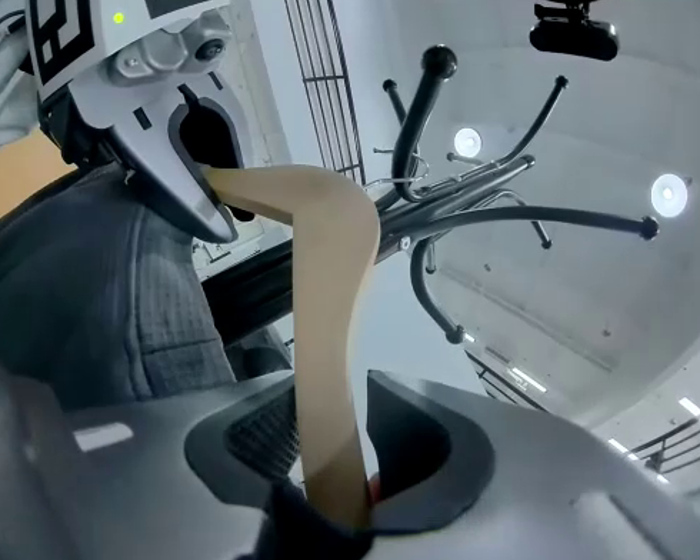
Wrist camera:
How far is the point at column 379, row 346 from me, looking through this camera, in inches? It's roughly 96.5 inches from the lens.
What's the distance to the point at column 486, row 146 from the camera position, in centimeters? 354.7 centimeters, roughly.
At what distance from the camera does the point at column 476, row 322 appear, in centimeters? That's 620.7 centimeters.
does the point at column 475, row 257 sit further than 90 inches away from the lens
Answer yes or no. yes
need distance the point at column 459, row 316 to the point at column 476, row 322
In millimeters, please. I get 655 millimeters.
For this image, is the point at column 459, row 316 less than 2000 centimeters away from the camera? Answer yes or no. yes
